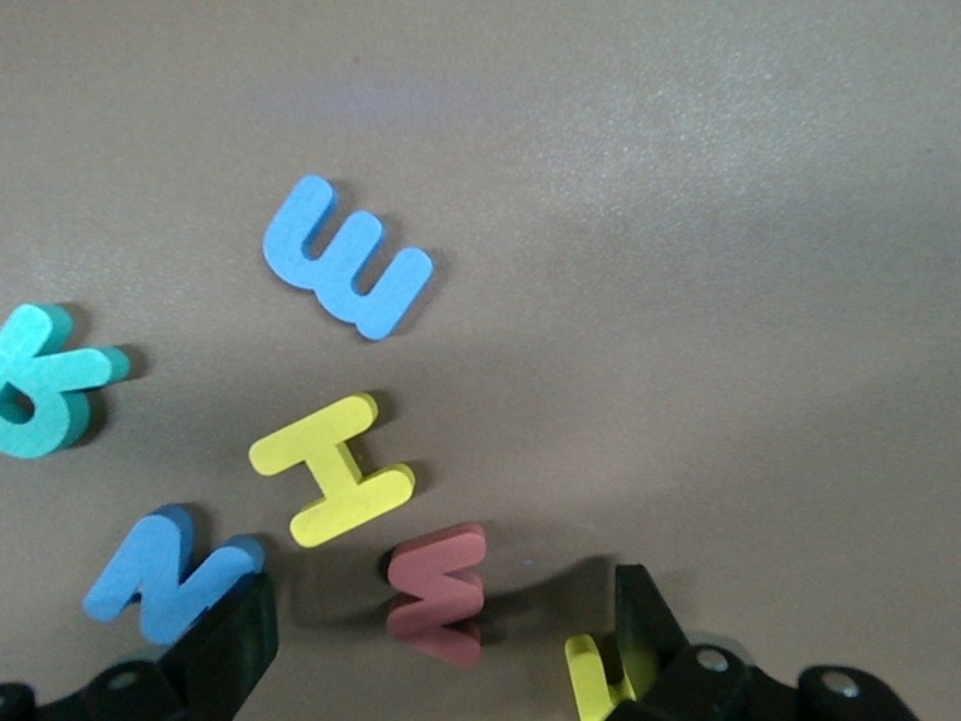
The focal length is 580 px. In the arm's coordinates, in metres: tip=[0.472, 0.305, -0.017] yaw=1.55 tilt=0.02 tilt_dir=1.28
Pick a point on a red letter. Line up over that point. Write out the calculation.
Red letter: at (436, 577)
Where the gripper would land: (445, 574)
Offset right in the image ≈ -0.001 m
Offset up in the image ≈ 0.008 m
Image right, in the arm's axes = (cos(yaw), sin(yaw)) = (cos(1.55), sin(1.55)) = (0.021, 1.000)
Image up, in the arm's axes = (-sin(yaw), cos(yaw)) = (-1.000, 0.021)
Move = offset right × image right + offset up × image up = -0.001 × (0.021, 1.000) + 0.008 × (-1.000, 0.021) = (-0.008, -0.001) m
Target = tip + move = (0.472, 0.305) + (-0.008, -0.001) = (0.464, 0.304) m
Length of the move = √((-0.008)² + (-0.001)²) = 0.008 m
Already lined up (within 0.02 m)? 0.008 < 0.02, so yes
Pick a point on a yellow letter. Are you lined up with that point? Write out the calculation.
Yellow letter: at (593, 675)
Where the gripper would land: (445, 574)
Offset right in the image ≈ 0.038 m
Offset up in the image ≈ -0.019 m
Image right, in the arm's axes = (cos(yaw), sin(yaw)) = (cos(1.55), sin(1.55)) = (0.021, 1.000)
Image up, in the arm's axes = (-sin(yaw), cos(yaw)) = (-1.000, 0.021)
Move = offset right × image right + offset up × image up = 0.038 × (0.021, 1.000) + (-0.019) × (-1.000, 0.021) = (0.020, 0.038) m
Target = tip + move = (0.472, 0.305) + (0.020, 0.038) = (0.492, 0.343) m
Length of the move = √(0.020² + 0.038²) = 0.043 m
Lined up (within 0.02 m)? 0.043 ≥ 0.02, so no
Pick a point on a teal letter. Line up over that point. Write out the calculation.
Teal letter: at (45, 395)
Where the gripper would land: (445, 574)
Offset right in the image ≈ -0.092 m
Offset up in the image ≈ 0.056 m
Image right, in the arm's axes = (cos(yaw), sin(yaw)) = (cos(1.55), sin(1.55)) = (0.021, 1.000)
Image up, in the arm's axes = (-sin(yaw), cos(yaw)) = (-1.000, 0.021)
Move = offset right × image right + offset up × image up = -0.092 × (0.021, 1.000) + 0.056 × (-1.000, 0.021) = (-0.058, -0.091) m
Target = tip + move = (0.472, 0.305) + (-0.058, -0.091) = (0.414, 0.214) m
Length of the move = √((-0.058)² + (-0.091)²) = 0.108 m
Already lined up (within 0.02 m)? 0.108 ≥ 0.02, so no
